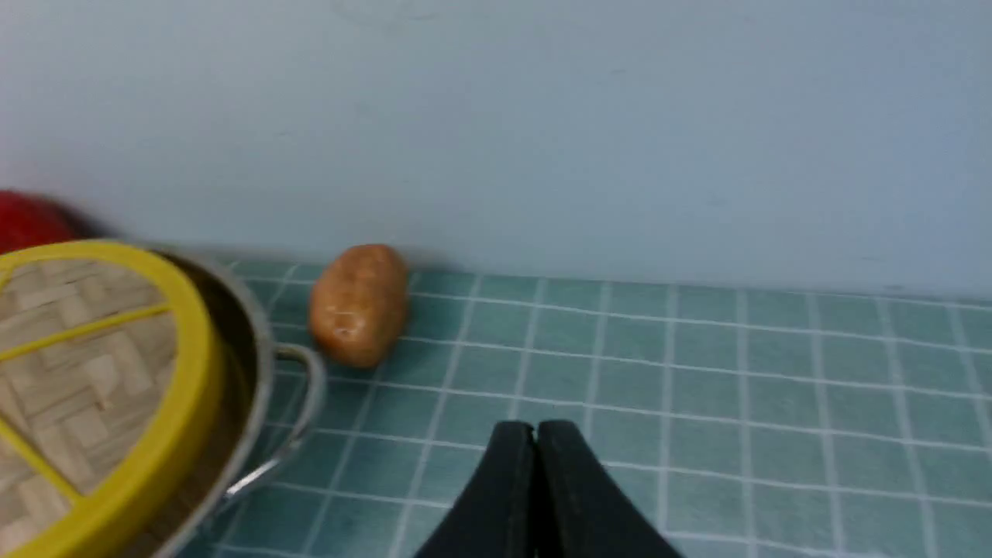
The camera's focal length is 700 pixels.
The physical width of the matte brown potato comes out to 2.5 in.
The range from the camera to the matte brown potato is 17.7 in.
